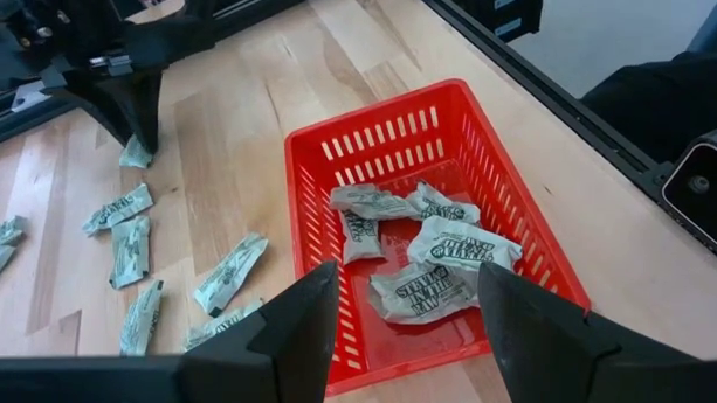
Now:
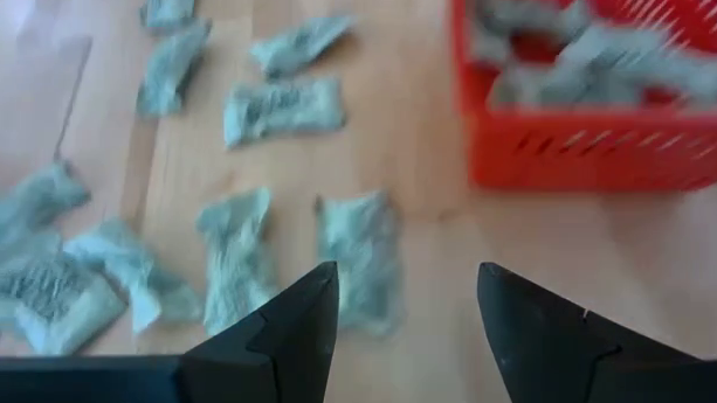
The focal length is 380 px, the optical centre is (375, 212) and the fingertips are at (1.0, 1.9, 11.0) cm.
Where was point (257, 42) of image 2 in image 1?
[198, 286]
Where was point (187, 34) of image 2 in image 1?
[148, 288]
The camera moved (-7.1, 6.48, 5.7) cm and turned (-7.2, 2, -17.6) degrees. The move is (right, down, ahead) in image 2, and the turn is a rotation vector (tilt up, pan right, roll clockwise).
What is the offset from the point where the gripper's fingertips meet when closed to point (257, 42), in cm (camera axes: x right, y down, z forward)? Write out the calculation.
Same point in image 1: (198, 286)
Lens distortion: small
With the camera's turn undone = (198, 286) rotated by (7.2, -2, 17.6) degrees = (176, 180)
Parallax in y = 180 − 42 = 138 px
Pixels from centre = 180 − 212 = -32 px
Depth = (focal length × move down − pixels from centre × move ahead) / parallax = (380 × 6.48 − (-32) × 5.7) / 138 = (2462.4 − (-182.4)) / 138 = 2644.8 / 138 = 19.2 cm
Right of the camera = (x − centre x) × depth / focal length = (257 − 375) × 19.2 / 380 = -6.0 cm
Down from the camera = (y − centre y) × depth / focal length = (42 − 212) × 19.2 / 380 = -8.6 cm
Offset = (right, down, depth) − fingertips = (-6.0, -8.6, 19.2) − (1.0, 1.9, 11.0) = (-7.0, -10.5, 8.2) cm
Between the fingers? no
